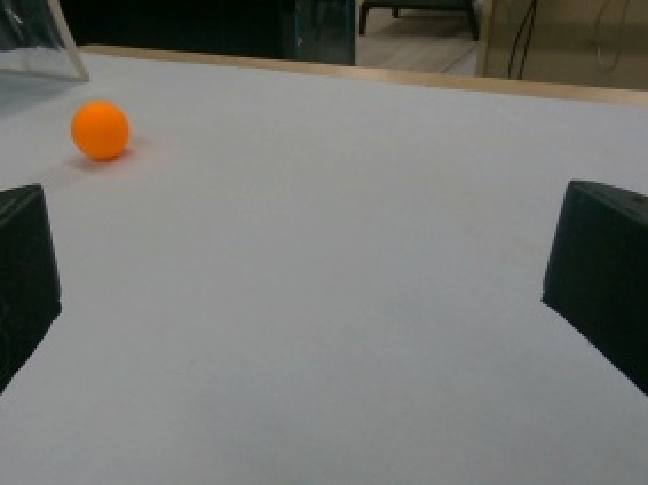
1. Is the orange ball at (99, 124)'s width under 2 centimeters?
no
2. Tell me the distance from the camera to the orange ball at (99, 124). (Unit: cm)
about 34.1 centimeters
